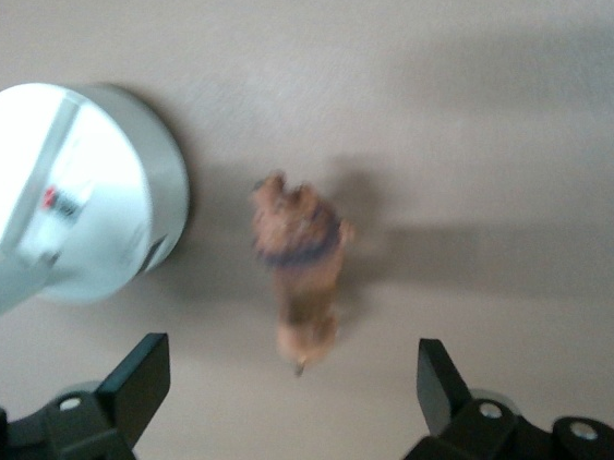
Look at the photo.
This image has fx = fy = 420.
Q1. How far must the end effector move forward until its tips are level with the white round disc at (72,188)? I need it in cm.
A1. 6.4 centimeters

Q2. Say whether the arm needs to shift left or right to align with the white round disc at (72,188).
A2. Left

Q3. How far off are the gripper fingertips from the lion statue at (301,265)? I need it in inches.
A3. 1.5 inches

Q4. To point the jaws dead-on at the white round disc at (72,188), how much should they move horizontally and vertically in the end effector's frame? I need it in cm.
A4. Left: 12.2 centimeters, up: 6.5 centimeters

